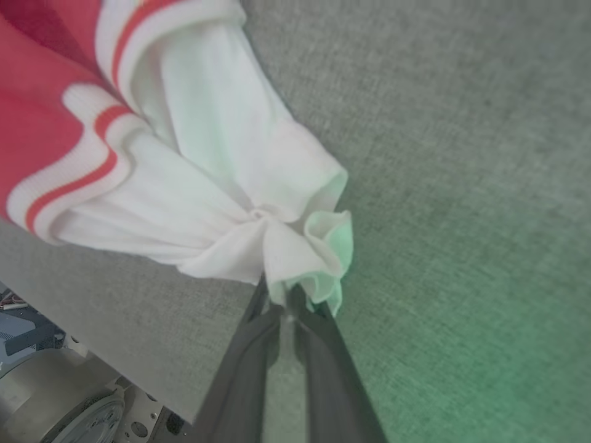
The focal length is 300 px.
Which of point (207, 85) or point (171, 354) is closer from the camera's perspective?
point (207, 85)

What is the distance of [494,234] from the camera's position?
6.9cm

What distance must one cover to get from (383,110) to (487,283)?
0.151 feet

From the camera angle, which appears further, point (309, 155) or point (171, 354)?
point (171, 354)

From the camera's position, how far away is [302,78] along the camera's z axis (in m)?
0.069

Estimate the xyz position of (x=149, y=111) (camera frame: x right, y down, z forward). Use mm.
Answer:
(-37, -28, 75)

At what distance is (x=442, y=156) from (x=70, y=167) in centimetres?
9.5

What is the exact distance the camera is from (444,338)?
0.252 feet

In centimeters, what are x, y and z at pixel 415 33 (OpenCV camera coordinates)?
(2.5, -3.9, 6.4)

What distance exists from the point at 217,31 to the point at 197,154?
0.028m

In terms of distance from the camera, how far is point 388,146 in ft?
0.228

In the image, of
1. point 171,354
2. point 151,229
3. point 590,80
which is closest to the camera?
point 590,80

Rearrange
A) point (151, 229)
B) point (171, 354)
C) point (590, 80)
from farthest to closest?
point (171, 354), point (151, 229), point (590, 80)

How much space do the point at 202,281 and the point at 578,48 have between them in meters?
0.106

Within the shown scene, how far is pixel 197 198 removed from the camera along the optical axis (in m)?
0.079

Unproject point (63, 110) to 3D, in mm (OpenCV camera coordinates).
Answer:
(-61, -29, 76)

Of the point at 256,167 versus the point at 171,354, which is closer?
the point at 256,167

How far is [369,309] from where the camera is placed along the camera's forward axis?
0.080 meters

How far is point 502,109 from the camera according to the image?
0.063 metres

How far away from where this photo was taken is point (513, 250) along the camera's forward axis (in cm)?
6.9

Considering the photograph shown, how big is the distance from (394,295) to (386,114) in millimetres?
44

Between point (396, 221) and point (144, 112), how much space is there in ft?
0.222

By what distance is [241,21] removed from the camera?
0.066 m
